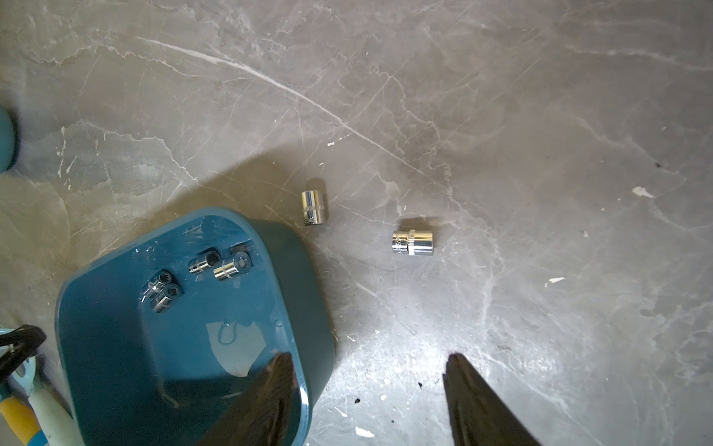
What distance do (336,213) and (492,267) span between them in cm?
12.4

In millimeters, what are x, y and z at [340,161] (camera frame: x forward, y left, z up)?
(209, 17, 49)

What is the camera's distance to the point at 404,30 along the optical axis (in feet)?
0.63

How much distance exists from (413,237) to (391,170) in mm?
53

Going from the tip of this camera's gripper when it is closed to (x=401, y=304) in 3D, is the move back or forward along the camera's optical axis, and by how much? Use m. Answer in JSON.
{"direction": "forward", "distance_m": 0.101}

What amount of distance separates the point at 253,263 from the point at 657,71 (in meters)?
0.31

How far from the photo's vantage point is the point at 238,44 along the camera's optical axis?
240mm

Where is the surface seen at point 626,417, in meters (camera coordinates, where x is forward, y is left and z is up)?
(0.156, -0.167, -0.114)

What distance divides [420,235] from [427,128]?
76mm

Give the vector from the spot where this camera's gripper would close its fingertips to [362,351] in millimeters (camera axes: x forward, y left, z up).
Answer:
(113, -1, -48)

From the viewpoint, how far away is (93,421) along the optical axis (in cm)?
22.2

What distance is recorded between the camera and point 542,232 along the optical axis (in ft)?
0.55

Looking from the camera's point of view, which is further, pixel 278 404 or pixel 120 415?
pixel 120 415

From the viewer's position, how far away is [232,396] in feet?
0.81

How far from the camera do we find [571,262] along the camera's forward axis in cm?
16.3

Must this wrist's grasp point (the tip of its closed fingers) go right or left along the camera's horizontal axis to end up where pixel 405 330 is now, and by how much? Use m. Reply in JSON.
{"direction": "right", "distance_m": 0.034}

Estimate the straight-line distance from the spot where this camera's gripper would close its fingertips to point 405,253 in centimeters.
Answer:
9.8

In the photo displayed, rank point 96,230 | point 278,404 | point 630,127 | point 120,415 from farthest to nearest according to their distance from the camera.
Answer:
point 96,230
point 120,415
point 630,127
point 278,404

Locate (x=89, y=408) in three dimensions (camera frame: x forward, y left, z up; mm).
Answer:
(223, 242, -153)

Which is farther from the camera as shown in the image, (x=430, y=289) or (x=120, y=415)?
(x=120, y=415)

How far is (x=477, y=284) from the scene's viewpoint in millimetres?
180

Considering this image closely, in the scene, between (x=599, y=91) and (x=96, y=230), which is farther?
(x=96, y=230)

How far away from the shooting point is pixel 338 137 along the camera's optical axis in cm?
21.0

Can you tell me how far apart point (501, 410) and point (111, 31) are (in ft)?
1.56

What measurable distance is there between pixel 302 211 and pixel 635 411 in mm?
260

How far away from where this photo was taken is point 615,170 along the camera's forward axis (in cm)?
15.5

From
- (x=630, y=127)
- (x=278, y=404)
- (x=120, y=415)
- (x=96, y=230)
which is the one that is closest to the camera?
(x=278, y=404)
